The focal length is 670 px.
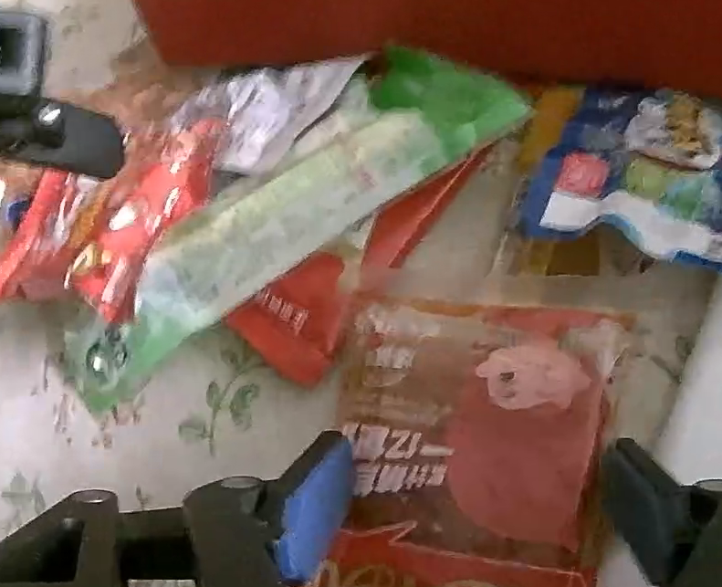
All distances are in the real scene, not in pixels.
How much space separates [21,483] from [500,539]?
0.17 metres

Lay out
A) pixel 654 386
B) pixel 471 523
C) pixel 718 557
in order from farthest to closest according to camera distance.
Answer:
pixel 654 386
pixel 471 523
pixel 718 557

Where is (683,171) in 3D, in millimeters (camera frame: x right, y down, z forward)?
(88, -34, 170)

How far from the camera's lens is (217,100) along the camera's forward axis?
0.24m

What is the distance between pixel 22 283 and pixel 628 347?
0.654 ft

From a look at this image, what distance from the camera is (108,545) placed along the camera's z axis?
0.08 metres

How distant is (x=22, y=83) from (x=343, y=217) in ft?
0.33

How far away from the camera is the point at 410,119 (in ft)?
0.65

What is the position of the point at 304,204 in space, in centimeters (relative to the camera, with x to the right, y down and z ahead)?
(-1.7, -2.6, 20.0)

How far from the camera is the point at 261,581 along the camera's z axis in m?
0.07

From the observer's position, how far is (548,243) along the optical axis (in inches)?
7.41

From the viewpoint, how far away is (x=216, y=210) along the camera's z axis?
21.2 cm

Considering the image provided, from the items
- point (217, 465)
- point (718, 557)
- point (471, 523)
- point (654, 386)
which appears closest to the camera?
point (718, 557)

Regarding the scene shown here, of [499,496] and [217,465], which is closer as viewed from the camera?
[499,496]

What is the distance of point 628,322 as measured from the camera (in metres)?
0.16

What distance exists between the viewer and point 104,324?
0.21 meters

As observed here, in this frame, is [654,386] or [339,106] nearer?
[654,386]

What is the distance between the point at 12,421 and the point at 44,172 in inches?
3.98

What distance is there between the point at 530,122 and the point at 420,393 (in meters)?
0.11

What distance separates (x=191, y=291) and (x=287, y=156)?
0.05 m

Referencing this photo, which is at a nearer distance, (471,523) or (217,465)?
(471,523)

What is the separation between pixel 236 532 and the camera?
8.4 centimetres

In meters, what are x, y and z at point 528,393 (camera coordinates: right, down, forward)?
(0.034, 0.021, 0.137)
